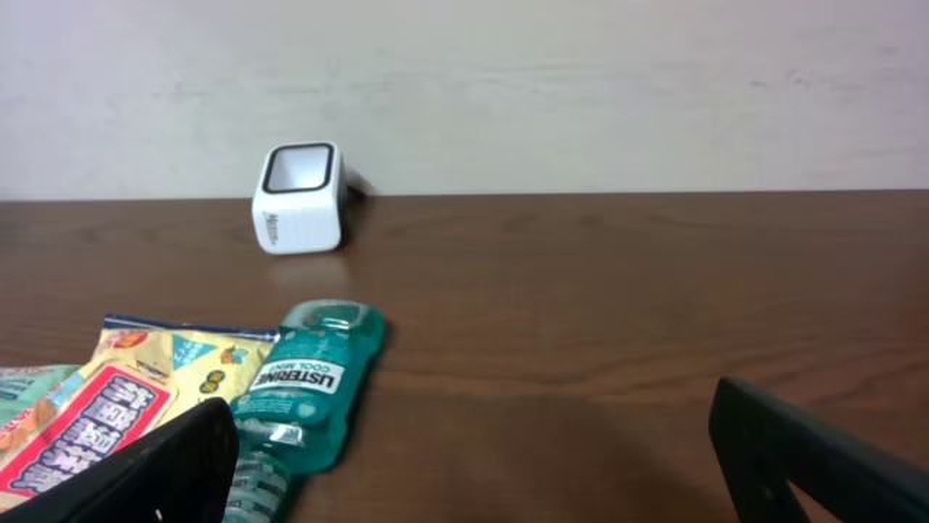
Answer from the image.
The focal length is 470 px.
Question: What is the remaining forward travel for the fingers to reach the snack bag near (163, 365)? Answer in centimeters.
Answer: Approximately 17.8 centimetres.

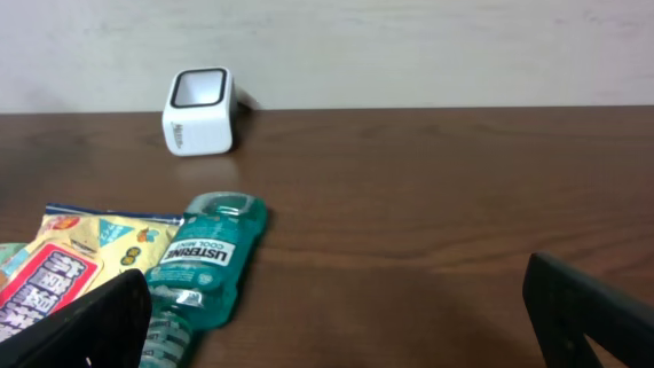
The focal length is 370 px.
Question: What is the remaining forward travel for the fingers to reach the snack bag near (89, 245)? Answer in centimeters.
Answer: Approximately 17.5 centimetres.

